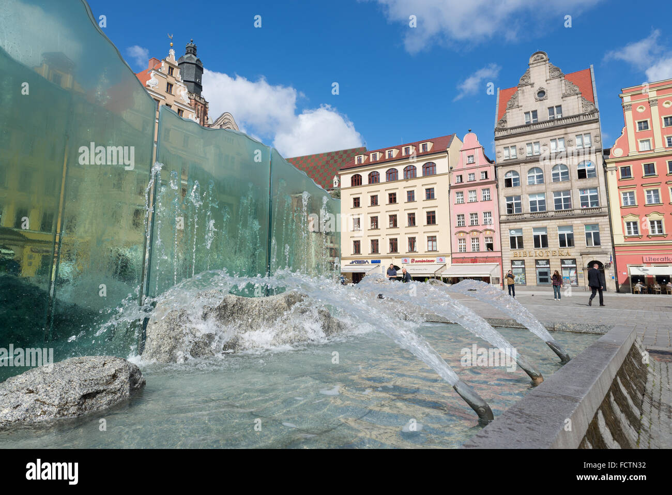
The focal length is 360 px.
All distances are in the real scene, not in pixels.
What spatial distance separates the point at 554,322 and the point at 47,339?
8.99m

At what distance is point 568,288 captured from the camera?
2766 centimetres

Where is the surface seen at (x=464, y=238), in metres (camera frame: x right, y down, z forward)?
(13.24, -0.90, 36.81)

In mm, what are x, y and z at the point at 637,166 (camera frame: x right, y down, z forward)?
(25483, -6813, 30297)

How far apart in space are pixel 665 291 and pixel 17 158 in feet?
122

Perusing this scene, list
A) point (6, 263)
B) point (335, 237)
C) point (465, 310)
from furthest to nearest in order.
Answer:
point (335, 237) → point (465, 310) → point (6, 263)

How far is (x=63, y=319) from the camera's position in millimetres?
4258

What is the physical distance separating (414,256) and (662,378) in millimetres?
35653

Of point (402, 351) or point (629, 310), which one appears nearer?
point (402, 351)

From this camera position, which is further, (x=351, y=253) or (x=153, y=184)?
(x=351, y=253)

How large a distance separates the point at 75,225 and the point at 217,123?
146 feet

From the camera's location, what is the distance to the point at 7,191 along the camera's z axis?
3.69m

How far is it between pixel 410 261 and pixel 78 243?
36938mm

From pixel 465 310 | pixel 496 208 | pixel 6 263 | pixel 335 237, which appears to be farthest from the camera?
pixel 496 208

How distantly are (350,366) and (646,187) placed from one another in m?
36.5

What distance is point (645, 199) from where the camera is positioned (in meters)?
29.8

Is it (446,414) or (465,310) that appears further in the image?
(465,310)

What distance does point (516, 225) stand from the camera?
112 feet

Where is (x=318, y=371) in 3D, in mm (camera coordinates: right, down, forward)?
(-211, 1508, 4359)

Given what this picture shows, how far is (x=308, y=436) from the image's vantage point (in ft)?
8.08

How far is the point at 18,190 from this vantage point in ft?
12.5

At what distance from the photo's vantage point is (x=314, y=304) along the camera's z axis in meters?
7.34

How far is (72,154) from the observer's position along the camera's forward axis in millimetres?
4406
